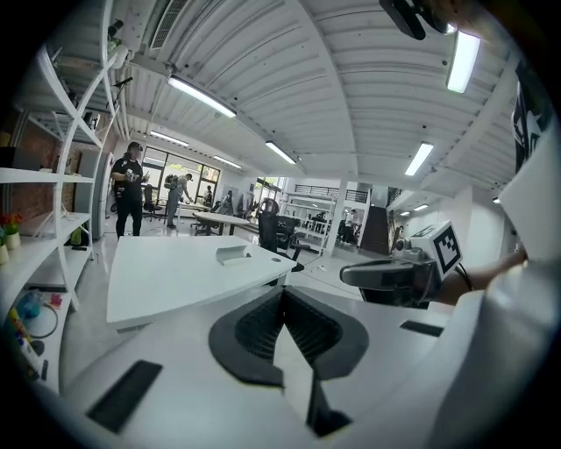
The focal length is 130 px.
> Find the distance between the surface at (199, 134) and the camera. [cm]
Close to 308.1 centimetres.
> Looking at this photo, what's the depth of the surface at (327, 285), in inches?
83.6 inches or so.
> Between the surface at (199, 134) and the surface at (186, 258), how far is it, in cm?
About 424.9 centimetres apart.
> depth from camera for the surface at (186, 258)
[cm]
Close to 49.6 centimetres.
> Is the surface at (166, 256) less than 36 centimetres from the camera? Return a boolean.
False
